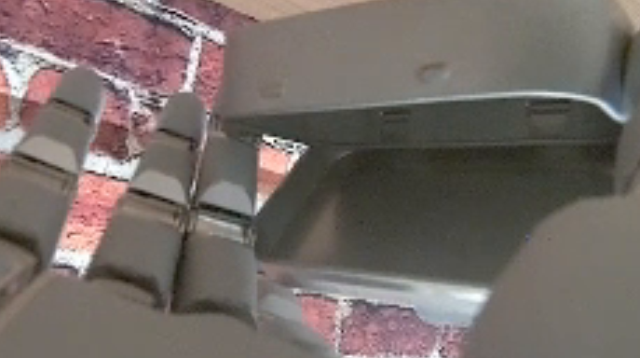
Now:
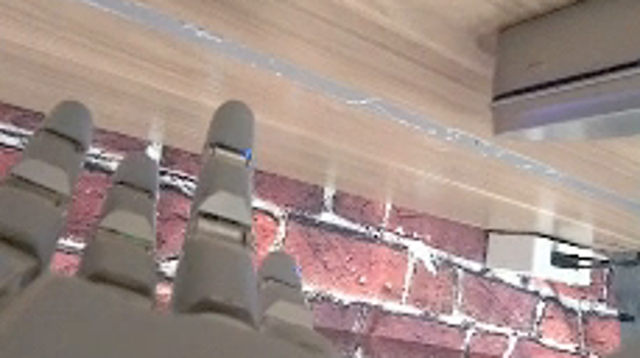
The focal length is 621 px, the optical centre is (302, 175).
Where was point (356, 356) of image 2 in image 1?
hidden
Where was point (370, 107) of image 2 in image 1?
out of view
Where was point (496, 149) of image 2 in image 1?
out of view
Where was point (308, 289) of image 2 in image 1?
hidden
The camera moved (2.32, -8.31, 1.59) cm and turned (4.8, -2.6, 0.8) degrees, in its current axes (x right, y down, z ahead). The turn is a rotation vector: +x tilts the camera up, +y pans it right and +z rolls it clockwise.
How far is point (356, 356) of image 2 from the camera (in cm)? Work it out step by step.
Match in image 1: hidden, so can't triangulate
Estimated depth ~ 67.8 cm
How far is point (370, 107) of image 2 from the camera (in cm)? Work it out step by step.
Match in image 1: out of view, so can't triangulate
Estimated depth ~ 32.7 cm
